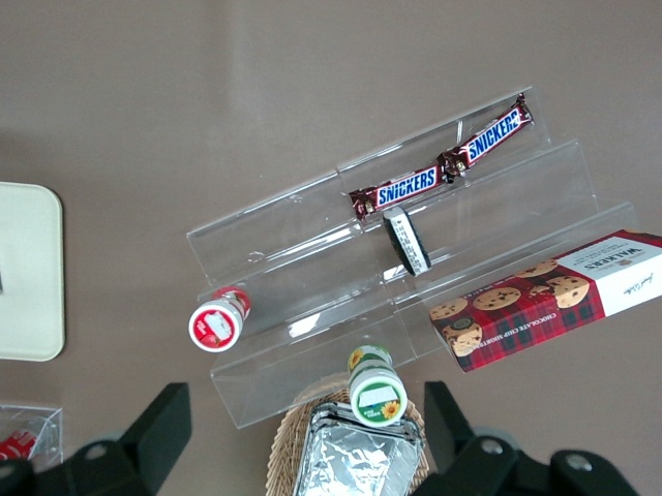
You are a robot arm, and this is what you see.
Looking through the camera, the spot at pixel (429, 420) is about 0.129 meters away.
From the lens, the spot at pixel (190, 162) is about 0.561 meters away.
The z-distance from the camera to the spot at pixel (517, 189) is 0.574 meters.
The spot at pixel (577, 126) has a depth from the camera of 0.572 meters.
The camera's distance to the spot at pixel (435, 437) comes out to 0.124 meters.
